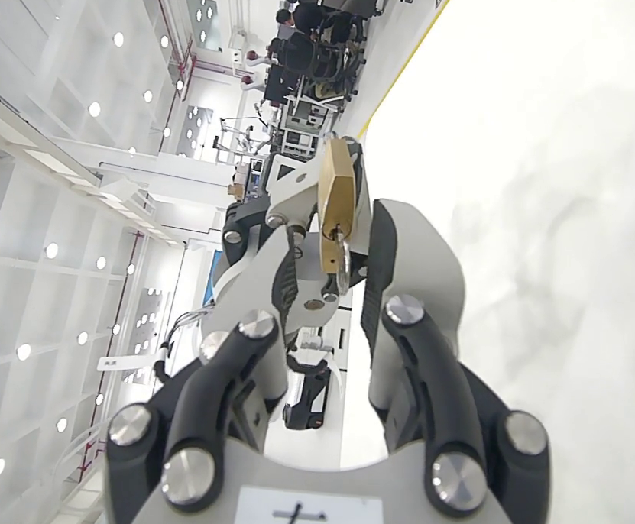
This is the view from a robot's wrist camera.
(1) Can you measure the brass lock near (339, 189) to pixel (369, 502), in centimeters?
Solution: 12.0 cm.
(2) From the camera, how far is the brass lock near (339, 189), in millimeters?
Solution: 163 mm.
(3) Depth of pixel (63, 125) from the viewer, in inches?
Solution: 184.5 in.
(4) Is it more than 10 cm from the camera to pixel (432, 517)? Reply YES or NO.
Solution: NO.
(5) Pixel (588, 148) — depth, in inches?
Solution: 8.2 in.
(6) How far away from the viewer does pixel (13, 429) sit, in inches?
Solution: 206.4 in.
